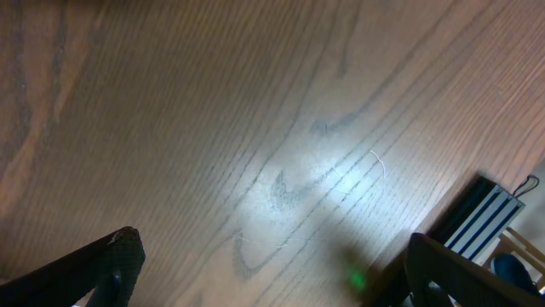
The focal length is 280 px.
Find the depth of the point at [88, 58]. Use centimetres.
The depth is 19.6cm.
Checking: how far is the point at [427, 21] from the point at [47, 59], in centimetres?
Just about 29.7cm.
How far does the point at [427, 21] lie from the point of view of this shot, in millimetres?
Maybe 233mm.
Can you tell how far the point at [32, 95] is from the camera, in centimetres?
The camera is 19.7cm from the point at [32, 95].
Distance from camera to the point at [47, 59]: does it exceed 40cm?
no
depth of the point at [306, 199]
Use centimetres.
Looks like 27.0cm.
